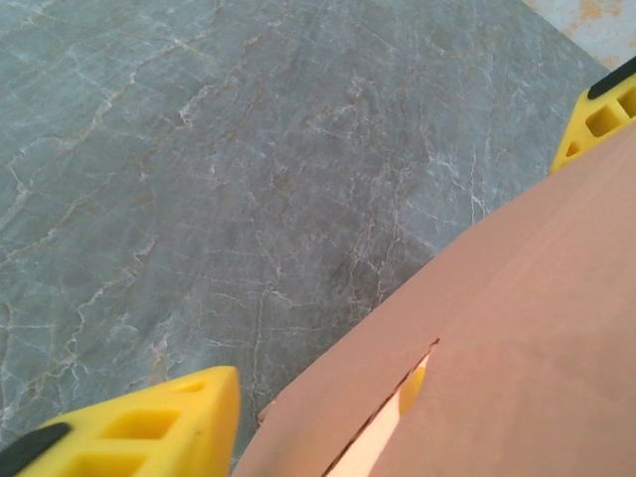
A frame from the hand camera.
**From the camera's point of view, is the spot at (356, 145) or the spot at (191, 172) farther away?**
spot at (356, 145)

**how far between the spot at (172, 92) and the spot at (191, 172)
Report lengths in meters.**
0.060

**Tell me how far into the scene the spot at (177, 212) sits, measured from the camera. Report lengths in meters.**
0.212

